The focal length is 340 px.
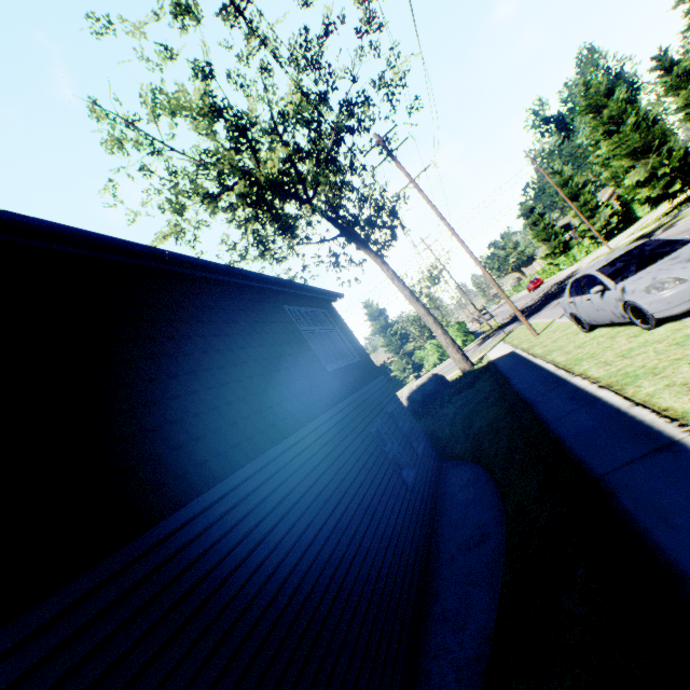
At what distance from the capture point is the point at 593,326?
964cm

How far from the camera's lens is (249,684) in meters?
2.97

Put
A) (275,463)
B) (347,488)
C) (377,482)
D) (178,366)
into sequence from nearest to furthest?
(178,366)
(275,463)
(347,488)
(377,482)

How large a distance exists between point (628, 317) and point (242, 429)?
8219 mm

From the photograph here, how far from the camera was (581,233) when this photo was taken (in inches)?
1800

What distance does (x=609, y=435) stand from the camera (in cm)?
455

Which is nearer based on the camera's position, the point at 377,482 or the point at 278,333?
the point at 377,482

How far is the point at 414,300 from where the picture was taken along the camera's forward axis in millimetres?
19875

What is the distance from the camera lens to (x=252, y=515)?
4.07 metres

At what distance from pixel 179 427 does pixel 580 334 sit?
10942 millimetres

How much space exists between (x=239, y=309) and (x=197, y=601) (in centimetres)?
492

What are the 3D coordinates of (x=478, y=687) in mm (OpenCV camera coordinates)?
(1489, 3827, 3857)

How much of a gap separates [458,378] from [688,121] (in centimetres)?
3748

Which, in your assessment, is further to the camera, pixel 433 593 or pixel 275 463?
pixel 433 593

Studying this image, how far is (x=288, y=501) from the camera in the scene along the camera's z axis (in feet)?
15.4

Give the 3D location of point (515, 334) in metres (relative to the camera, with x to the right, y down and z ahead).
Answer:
(9.64, -0.58, 19.47)

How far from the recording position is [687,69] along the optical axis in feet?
99.9

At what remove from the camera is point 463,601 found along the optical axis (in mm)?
5195

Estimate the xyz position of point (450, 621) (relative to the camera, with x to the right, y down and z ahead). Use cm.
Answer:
(152, 400, 499)

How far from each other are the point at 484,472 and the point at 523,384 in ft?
8.56

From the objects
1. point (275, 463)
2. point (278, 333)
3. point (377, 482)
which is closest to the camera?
point (275, 463)

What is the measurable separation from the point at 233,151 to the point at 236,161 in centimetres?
46
